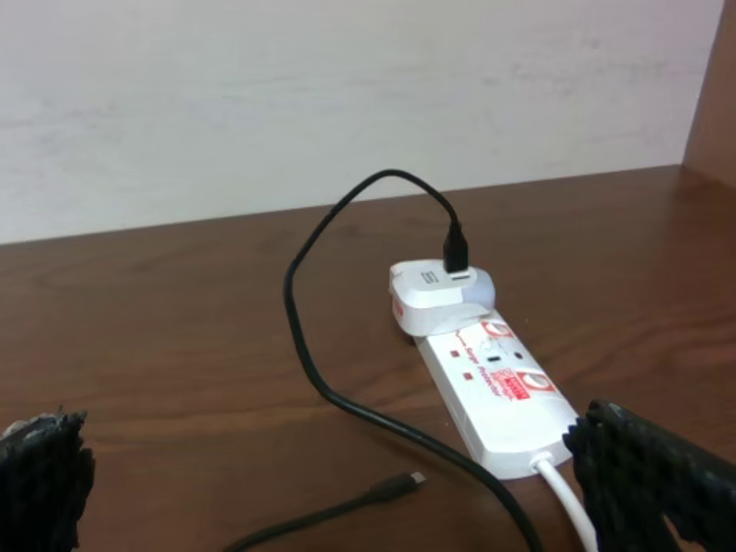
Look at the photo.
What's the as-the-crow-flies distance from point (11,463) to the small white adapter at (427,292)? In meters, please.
~0.296 m
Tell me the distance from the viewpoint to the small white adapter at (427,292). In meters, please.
~0.350 m
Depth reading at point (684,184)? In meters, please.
~0.653 m
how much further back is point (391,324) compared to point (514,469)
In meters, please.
~0.134 m
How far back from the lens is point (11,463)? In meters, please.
~0.069 m
